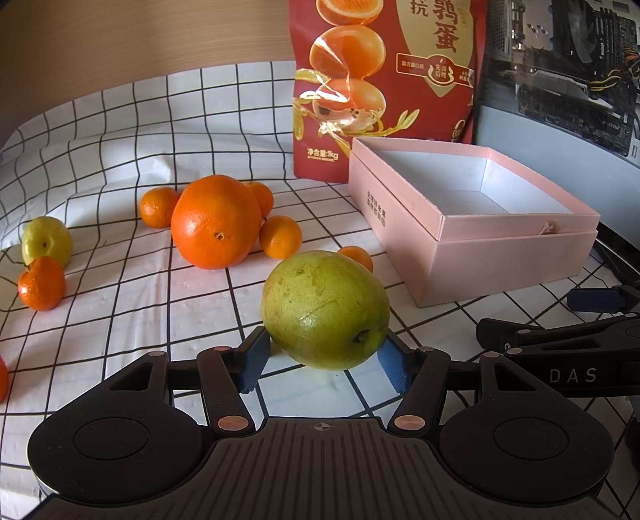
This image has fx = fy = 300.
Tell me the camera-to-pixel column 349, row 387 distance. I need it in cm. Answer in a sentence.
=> Along the camera's viewing axis, pixel column 349, row 387 is 14.3 centimeters out.
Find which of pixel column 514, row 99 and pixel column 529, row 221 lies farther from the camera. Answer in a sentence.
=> Of pixel column 514, row 99 and pixel column 529, row 221, the more remote from the camera is pixel column 514, row 99.
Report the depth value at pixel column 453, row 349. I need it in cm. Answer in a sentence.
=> The estimated depth of pixel column 453, row 349 from the camera is 16.1 centimeters.
